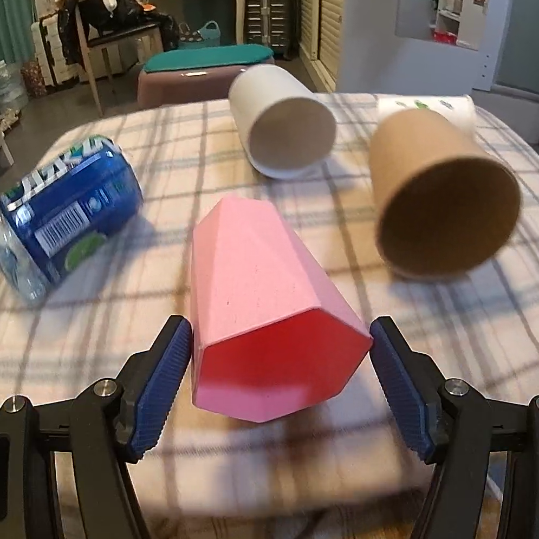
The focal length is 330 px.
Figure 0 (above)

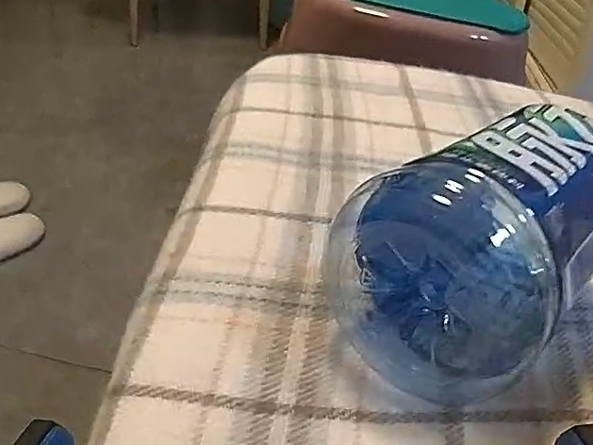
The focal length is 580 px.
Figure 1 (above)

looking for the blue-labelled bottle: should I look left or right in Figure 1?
right
